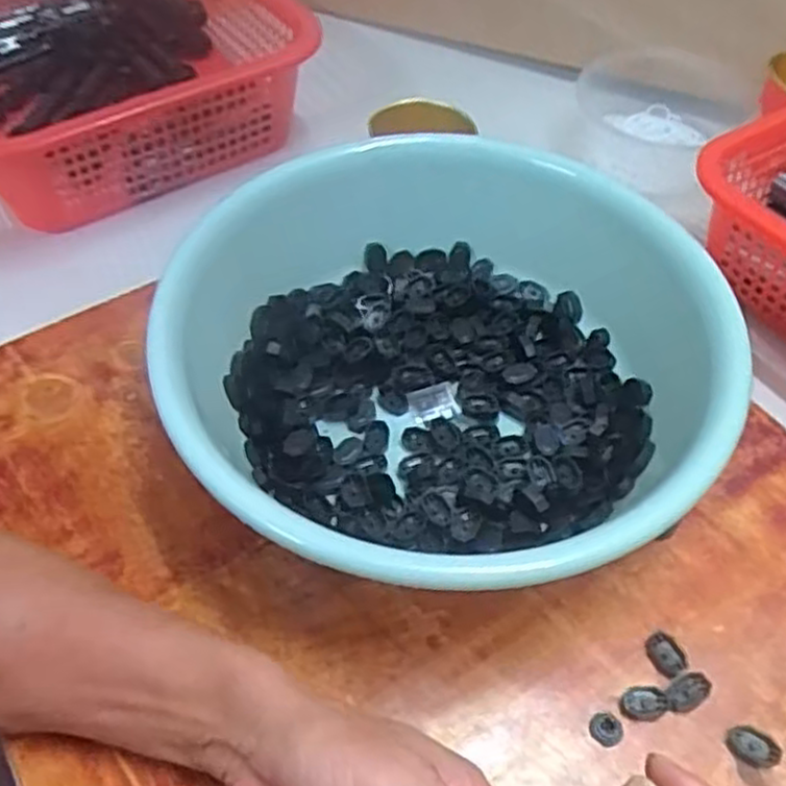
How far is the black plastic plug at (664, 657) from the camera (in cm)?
39.9
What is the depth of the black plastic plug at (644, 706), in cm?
38.1
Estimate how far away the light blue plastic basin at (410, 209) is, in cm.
45.3
